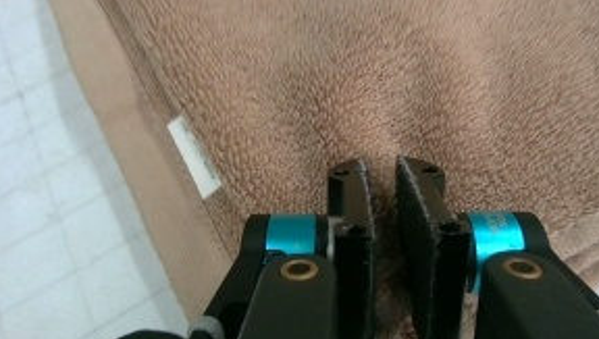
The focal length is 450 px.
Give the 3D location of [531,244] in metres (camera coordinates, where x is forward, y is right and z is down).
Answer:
(0.076, 0.041, 0.013)

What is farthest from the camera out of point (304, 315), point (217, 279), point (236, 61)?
point (236, 61)

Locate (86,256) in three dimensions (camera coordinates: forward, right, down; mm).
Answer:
(135, -61, 25)

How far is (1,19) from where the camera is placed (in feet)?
0.633

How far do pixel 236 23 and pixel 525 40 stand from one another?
98 millimetres

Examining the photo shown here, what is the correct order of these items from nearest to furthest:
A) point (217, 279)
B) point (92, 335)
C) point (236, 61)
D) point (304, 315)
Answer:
point (304, 315), point (217, 279), point (92, 335), point (236, 61)

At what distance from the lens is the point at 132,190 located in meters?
0.133

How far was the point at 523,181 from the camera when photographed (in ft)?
0.345

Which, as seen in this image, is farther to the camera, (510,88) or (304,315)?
(510,88)

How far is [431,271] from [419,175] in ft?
0.077

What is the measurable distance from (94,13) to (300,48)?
8.6 centimetres

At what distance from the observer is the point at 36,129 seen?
162 mm

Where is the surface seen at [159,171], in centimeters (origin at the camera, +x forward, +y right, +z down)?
(12.9, -3.9, 0.1)

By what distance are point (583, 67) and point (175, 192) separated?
0.398 ft

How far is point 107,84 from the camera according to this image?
15.9 centimetres

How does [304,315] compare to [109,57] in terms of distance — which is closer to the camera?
[304,315]

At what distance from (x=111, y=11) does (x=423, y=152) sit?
132 millimetres

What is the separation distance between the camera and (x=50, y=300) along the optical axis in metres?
0.130

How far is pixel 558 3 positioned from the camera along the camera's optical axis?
0.146 meters

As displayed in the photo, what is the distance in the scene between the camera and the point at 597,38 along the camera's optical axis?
5.23 inches

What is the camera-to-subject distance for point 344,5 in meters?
0.161

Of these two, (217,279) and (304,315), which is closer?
(304,315)
